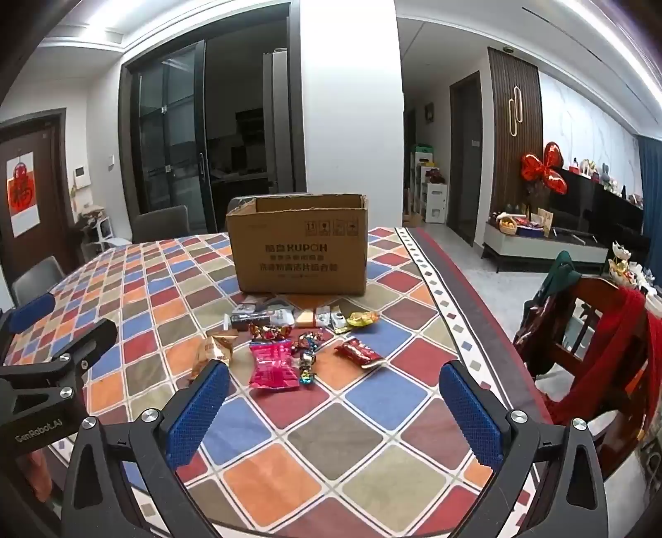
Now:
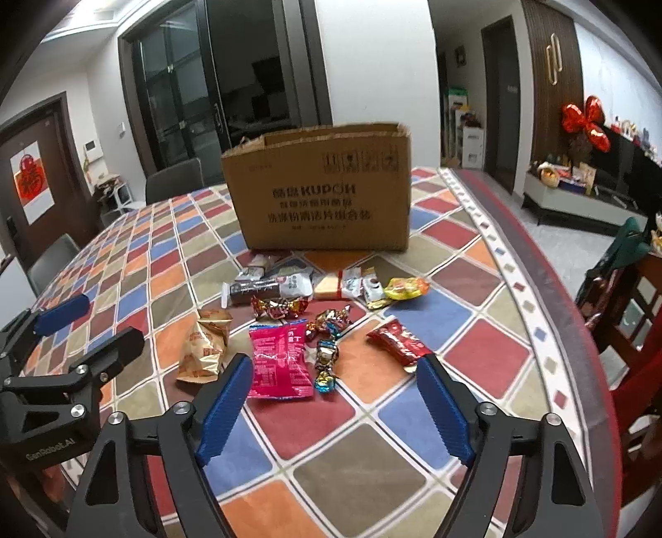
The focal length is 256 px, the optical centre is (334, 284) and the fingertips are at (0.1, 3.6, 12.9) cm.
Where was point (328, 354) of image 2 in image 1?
[309, 359]
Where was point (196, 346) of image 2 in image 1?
[210, 353]
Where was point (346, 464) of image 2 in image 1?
[325, 430]
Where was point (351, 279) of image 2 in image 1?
[322, 313]
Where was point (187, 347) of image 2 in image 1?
[201, 355]
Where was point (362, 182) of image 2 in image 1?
[332, 243]
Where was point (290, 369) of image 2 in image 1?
[283, 368]
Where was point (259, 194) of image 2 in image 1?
[255, 247]
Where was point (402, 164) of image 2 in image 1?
[361, 231]
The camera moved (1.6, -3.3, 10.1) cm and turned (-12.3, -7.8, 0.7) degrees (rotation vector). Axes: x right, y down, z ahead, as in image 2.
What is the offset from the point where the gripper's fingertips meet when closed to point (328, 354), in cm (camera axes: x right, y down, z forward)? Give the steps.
Match in image 1: (309, 359)
Lens distortion: small
Without the rotation = (309, 359) rotated by (12.3, 7.8, -0.7) degrees = (345, 302)
Disparity in y = 302 − 354 = -52 px
Pixels from centre = 302 − 284 = 18 px
Depth = (focal length × move down − pixels from centre × move ahead) ÷ disparity = (256 × (-3.3) − 18 × 10.1) ÷ (-52) = (-844.8 − 181.8) ÷ (-52) = -1026.6 ÷ (-52) = 19.7 cm
Right of the camera ≈ -0.5 cm
Down from the camera ≈ 5.6 cm
From the fingertips = (right, down, depth) − fingertips = (-0.5, 5.6, 19.7) − (0.1, 3.6, 12.9) = (-0.6, 2.0, 6.8) cm
Between the fingers? no
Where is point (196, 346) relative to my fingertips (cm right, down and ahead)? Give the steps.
Match in image 1: (210, 353)
Lens distortion: large, but it has little effect on this depth
Without the rotation = (210, 353) rotated by (12.3, 7.8, -0.7) degrees = (254, 295)
Disparity in x = 254 − 196 = 58 px
Pixels from centre = 254 − 334 = -80 px
Depth = (focal length × move right − pixels from centre × move ahead) ÷ disparity = (256 × 1.6 − (-80) × 10.1) ÷ 58 = (409.6 − (-808)) ÷ 58 = 1217.6 ÷ 58 = 21.0 cm
Right of the camera ≈ -13.0 cm
Down from the camera ≈ 5.7 cm
From the fingertips = (right, down, depth) − fingertips = (-13.0, 5.7, 21.0) − (0.1, 3.6, 12.9) = (-13.1, 2.1, 8.1) cm
Between the fingers? no
